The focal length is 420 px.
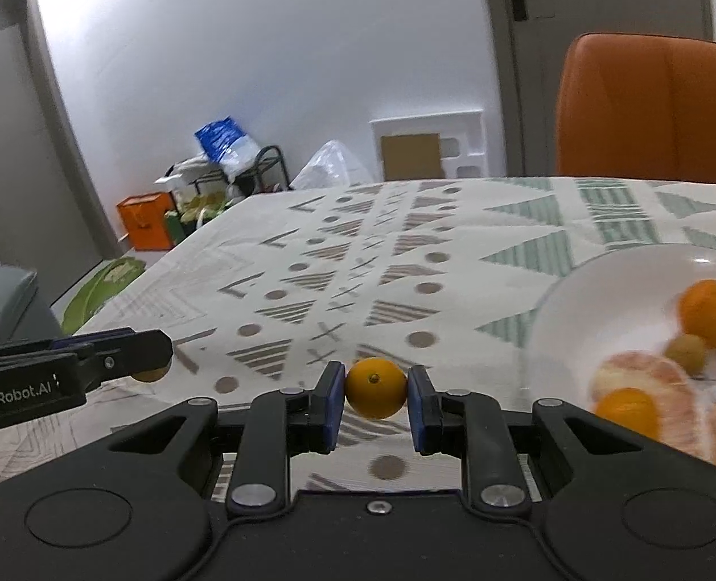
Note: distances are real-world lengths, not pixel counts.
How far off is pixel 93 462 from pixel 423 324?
0.793 feet

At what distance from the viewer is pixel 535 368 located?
0.614 feet

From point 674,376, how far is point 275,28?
190.8cm

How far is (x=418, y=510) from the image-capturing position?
5.5 cm

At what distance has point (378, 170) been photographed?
177.4cm

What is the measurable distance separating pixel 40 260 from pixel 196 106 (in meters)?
1.402

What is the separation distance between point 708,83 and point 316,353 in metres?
0.755

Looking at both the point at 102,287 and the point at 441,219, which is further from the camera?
the point at 102,287

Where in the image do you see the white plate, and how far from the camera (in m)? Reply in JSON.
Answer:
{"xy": [624, 283], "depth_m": 0.229}

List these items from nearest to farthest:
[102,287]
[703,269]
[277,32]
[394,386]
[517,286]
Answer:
[394,386] → [703,269] → [517,286] → [277,32] → [102,287]

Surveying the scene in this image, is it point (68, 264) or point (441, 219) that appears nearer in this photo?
point (441, 219)

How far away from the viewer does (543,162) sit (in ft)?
5.002

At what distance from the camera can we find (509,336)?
0.254m

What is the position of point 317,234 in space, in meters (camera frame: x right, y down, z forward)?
(-0.042, -0.058, 0.438)

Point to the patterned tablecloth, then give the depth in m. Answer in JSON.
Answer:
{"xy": [424, 249], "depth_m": 0.361}

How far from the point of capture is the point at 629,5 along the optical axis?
3.371 feet

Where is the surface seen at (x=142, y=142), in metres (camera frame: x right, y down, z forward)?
(-1.293, -0.863, 2.191)

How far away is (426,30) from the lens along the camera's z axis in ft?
4.562

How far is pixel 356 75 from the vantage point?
1596 mm
